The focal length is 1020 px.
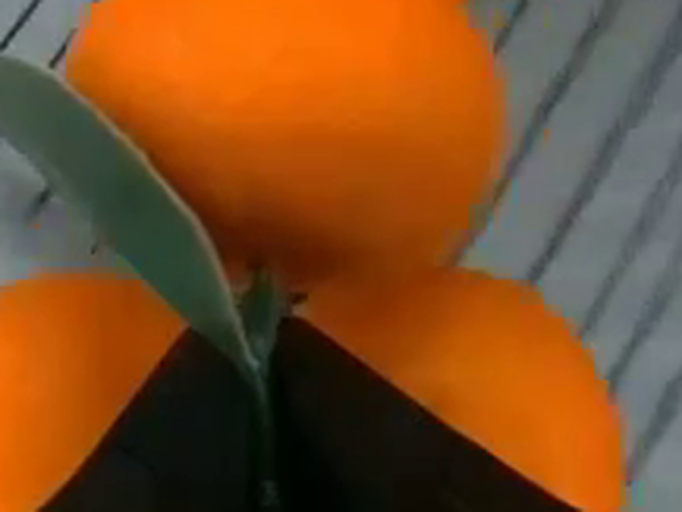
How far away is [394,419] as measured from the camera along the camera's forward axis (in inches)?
3.28

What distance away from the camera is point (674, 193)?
37.7cm

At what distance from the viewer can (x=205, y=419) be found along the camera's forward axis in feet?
0.264

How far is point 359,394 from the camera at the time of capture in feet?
0.289

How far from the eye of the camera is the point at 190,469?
72 mm

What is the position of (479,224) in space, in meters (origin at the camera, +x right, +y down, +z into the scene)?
(0.045, -0.011, 0.359)

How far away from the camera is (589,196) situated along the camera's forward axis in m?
0.371

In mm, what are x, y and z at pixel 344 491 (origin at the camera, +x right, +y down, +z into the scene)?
(0, 16, 71)

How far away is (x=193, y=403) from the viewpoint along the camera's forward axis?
0.083m

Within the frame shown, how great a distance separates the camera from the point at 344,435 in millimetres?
79

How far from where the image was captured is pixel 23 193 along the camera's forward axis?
0.336 metres

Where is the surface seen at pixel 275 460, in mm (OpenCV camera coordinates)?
(-6, 17, 87)
